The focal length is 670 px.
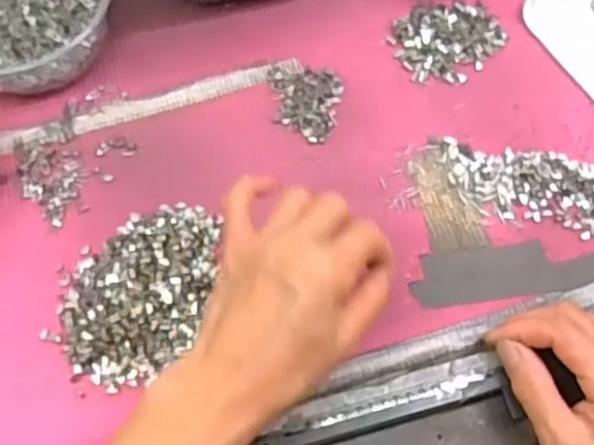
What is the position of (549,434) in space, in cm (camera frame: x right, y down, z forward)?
(12.9, 10.9, 33.8)

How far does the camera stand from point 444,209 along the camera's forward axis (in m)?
0.44

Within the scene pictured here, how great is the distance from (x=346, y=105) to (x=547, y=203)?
6.09 inches

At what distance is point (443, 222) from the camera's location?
0.43 metres

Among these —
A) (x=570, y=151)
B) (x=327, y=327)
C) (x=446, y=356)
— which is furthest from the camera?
(x=570, y=151)

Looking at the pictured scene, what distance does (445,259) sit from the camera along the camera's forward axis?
1.390 feet

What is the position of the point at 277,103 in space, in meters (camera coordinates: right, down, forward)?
(-0.013, -0.085, 0.477)

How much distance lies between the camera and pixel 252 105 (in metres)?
0.48

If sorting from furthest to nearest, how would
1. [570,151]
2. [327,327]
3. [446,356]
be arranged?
[570,151], [446,356], [327,327]

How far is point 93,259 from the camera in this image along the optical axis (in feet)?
1.45

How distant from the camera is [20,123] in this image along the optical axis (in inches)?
19.36

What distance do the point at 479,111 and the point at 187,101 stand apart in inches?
8.23

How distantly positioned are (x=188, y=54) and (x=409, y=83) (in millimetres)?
164

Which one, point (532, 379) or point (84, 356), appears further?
point (84, 356)

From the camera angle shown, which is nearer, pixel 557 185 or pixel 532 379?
pixel 532 379

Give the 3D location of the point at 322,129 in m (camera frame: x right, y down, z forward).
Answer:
(0.018, -0.065, 0.467)

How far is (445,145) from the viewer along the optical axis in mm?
453

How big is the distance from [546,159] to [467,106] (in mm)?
69

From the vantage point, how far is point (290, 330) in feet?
1.05

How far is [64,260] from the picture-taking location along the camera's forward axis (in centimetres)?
44.7

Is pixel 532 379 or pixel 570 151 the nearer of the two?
pixel 532 379

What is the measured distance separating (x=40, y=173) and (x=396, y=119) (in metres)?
0.24

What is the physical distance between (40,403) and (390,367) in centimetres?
20.1
